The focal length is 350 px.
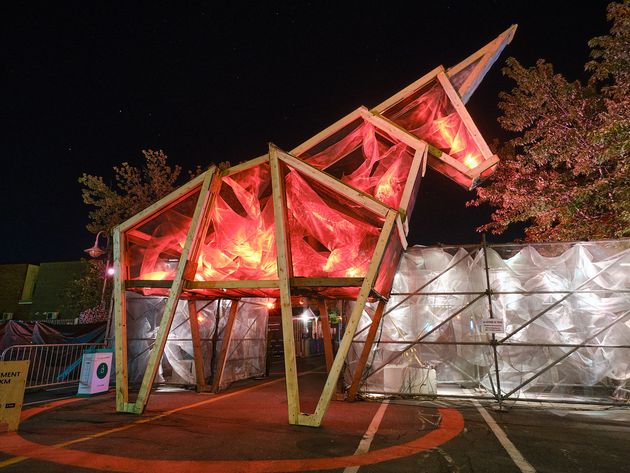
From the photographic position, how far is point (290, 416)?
5.76 meters

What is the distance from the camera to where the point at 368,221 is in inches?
252

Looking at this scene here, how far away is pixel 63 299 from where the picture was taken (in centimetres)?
2868

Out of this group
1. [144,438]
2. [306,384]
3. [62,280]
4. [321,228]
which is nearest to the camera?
[144,438]

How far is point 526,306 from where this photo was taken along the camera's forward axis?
9.35 meters

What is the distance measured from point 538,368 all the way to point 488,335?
138cm

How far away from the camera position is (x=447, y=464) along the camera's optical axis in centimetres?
404

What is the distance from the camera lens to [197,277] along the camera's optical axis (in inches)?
293

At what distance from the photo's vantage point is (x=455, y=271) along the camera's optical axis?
32.8 feet

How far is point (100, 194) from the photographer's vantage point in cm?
1720

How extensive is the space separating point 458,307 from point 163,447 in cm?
803

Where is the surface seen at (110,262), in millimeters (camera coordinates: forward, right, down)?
(14140, -8213, 1042)

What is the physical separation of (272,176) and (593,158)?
10.6 metres

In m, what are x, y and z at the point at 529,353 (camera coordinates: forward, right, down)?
(9.07, 5.68, 3.08)

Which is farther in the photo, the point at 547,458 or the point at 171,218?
the point at 171,218

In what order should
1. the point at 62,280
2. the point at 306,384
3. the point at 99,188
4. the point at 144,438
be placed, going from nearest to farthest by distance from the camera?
the point at 144,438, the point at 306,384, the point at 99,188, the point at 62,280

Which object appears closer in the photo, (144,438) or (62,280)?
(144,438)

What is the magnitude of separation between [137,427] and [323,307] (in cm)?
503

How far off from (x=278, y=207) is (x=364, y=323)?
512 centimetres

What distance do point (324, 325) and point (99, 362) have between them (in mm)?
5826

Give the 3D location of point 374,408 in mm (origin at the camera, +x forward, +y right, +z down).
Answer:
(7577, 1303, 3749)

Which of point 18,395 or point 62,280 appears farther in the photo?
point 62,280

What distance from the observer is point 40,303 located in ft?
101
